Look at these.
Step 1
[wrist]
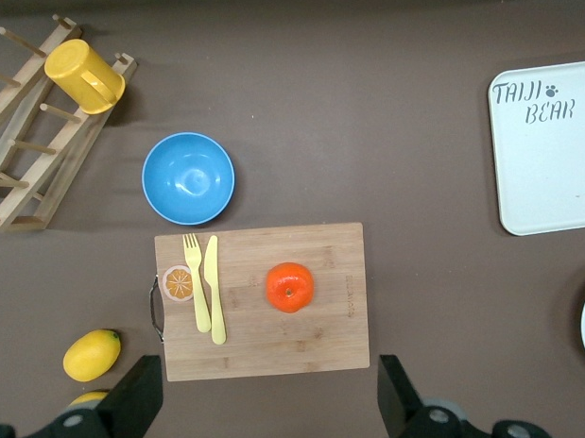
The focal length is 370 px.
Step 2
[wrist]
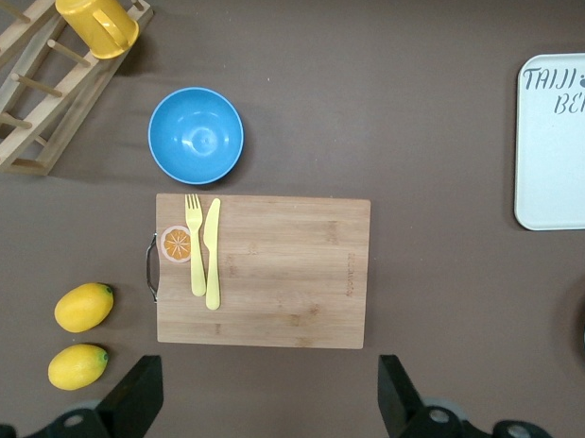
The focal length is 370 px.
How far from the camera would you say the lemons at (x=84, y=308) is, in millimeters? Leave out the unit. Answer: 538
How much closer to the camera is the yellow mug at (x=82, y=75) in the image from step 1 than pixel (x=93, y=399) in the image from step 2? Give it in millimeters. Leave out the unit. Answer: 129
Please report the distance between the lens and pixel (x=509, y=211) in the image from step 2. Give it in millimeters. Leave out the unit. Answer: 574
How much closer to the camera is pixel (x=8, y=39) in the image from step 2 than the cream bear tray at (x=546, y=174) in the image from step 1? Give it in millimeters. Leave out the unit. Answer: 89
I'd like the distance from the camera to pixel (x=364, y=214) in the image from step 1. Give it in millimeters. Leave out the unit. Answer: 595
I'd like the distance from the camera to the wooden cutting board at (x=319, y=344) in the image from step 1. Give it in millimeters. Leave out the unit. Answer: 585
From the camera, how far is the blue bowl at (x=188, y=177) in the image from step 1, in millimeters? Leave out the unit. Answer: 573
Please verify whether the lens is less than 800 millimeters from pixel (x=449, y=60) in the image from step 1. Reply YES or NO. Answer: YES.
